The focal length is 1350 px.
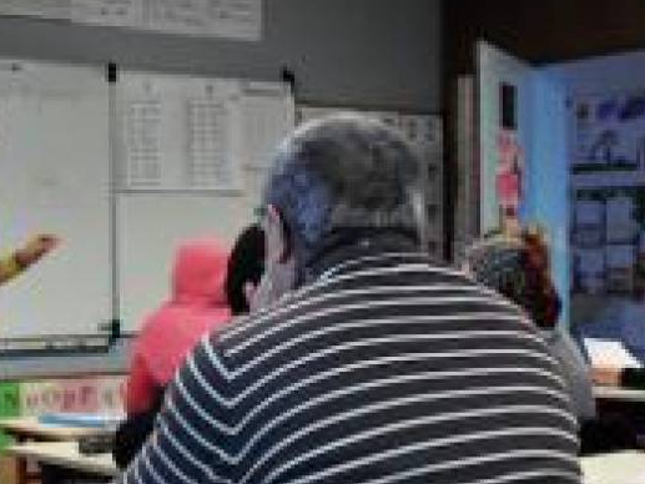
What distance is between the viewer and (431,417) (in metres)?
1.40

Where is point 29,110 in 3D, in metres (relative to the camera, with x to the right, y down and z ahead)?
(-1.26, -0.57, 5.82)

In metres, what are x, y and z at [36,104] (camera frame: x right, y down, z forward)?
(-1.24, -0.60, 5.84)

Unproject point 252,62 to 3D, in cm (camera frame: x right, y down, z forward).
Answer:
(-34, -87, 659)

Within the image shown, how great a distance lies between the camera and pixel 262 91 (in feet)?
21.7

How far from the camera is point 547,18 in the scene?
685 cm

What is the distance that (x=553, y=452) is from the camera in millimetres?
1481

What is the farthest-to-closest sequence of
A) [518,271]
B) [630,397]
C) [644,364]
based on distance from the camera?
[630,397] > [644,364] > [518,271]

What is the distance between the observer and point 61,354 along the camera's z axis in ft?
19.5

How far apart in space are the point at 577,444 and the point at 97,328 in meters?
4.67

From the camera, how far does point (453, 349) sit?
1.45 m

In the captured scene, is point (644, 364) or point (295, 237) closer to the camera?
point (295, 237)

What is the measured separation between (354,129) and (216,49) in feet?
16.2

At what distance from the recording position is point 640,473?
2.71 metres

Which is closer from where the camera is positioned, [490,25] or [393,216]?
[393,216]

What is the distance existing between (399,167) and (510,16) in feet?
18.6

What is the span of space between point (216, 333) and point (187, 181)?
16.1 feet

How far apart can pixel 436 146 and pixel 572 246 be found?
4.12ft

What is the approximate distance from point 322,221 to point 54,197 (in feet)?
14.8

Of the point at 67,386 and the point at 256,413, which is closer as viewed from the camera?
the point at 256,413

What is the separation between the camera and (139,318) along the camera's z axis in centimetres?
619

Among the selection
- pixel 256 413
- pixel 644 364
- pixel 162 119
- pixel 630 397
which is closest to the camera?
pixel 256 413

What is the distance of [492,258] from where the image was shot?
10.1ft
